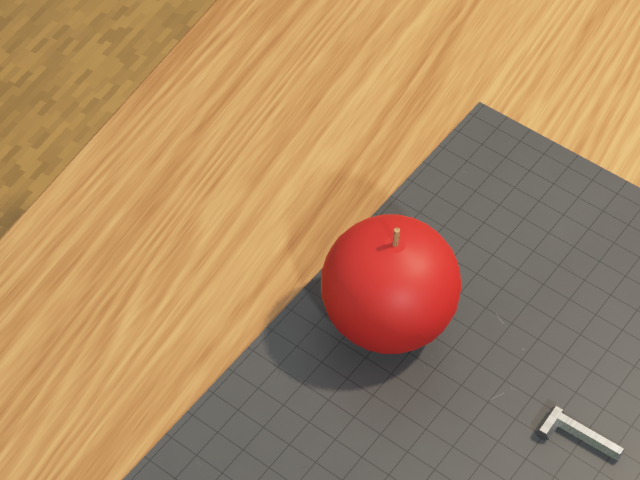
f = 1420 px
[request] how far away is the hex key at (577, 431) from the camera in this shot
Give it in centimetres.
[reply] Around 61.5 cm.
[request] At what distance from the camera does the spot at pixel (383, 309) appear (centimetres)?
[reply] Approximately 60.3 cm.
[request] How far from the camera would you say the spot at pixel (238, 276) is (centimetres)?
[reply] About 66.9 cm.
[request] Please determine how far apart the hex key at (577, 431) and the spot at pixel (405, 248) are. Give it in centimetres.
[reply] It's about 11.0 cm.
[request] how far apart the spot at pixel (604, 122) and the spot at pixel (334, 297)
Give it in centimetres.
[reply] Somewhere around 20.7 cm.
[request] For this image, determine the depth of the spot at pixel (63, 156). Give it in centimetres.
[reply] Somewhere near 159.2 cm.
